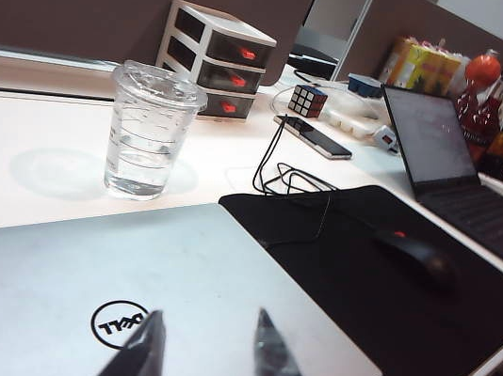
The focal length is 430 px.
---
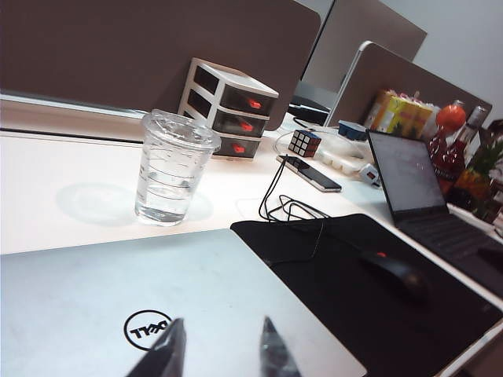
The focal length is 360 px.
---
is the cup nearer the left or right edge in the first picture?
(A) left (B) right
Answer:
(A)
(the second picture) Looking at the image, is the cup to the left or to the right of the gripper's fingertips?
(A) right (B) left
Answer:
(B)
